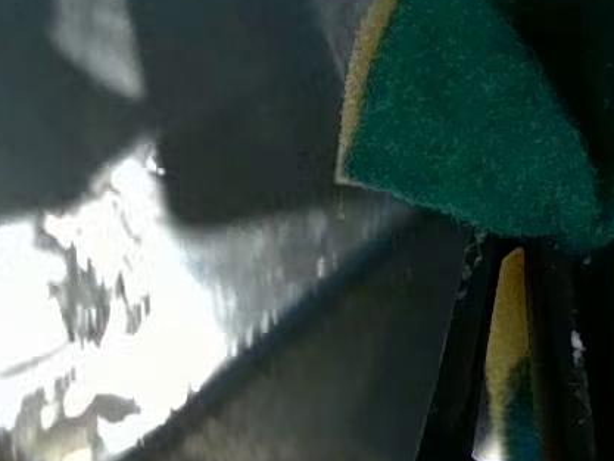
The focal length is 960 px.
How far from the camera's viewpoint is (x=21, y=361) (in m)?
0.495

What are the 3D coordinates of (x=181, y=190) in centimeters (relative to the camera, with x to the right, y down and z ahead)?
(-6.2, -2.1, 51.8)

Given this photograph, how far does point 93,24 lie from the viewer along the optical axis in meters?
0.512

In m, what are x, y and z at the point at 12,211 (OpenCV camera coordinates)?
(-0.139, -0.010, 0.498)

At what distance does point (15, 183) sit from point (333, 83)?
17.0cm

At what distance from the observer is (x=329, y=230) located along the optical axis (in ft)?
1.759

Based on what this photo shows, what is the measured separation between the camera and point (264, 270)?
526mm

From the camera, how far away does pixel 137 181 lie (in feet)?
1.683

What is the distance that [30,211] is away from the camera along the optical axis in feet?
1.639

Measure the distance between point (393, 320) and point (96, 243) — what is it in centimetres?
15.4

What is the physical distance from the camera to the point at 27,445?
493 millimetres

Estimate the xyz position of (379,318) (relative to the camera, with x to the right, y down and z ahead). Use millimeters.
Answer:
(39, 46, 507)

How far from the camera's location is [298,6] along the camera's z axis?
1.771 ft

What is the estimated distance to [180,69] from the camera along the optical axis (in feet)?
1.710
